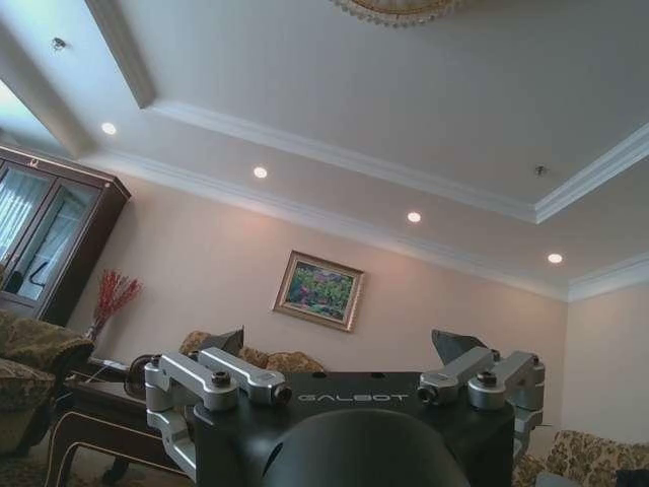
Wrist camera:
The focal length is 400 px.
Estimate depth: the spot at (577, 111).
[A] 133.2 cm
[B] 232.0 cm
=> B
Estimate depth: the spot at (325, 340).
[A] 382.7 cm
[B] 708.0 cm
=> A
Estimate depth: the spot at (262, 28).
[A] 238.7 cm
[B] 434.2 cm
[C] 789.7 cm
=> A
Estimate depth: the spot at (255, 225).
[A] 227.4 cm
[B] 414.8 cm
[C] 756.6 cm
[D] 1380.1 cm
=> B
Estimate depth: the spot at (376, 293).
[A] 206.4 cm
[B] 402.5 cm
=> B
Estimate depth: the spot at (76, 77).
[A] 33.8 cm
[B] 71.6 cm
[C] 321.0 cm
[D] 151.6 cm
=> C
